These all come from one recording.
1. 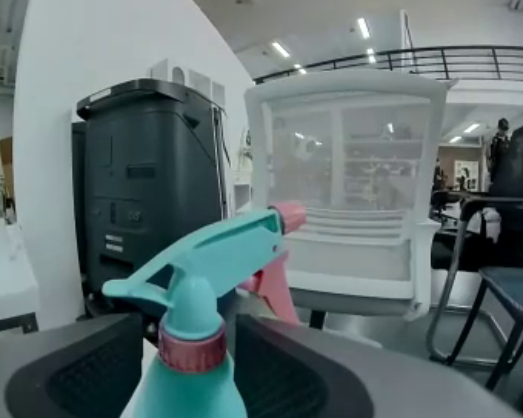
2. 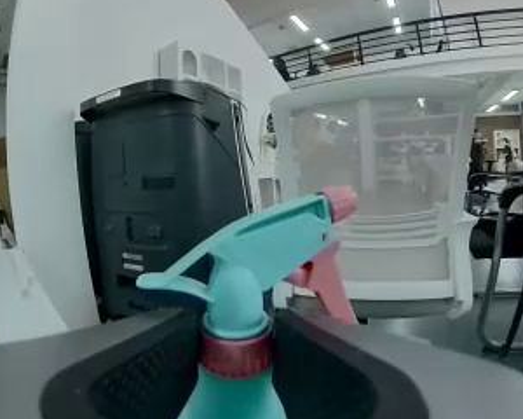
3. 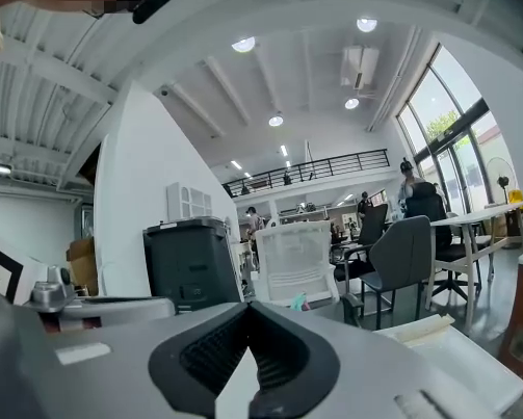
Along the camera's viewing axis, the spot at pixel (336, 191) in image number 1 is 565 millimeters out.
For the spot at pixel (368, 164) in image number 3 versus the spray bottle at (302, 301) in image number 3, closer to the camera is the spray bottle at (302, 301) in image number 3.
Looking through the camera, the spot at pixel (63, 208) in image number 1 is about 741 millimeters away.
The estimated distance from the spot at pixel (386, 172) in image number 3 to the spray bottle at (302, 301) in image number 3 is 6311 millimeters.
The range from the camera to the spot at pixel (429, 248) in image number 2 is 584 millimeters.
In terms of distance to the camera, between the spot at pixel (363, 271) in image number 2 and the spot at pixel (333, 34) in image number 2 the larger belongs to the spot at pixel (333, 34) in image number 2.
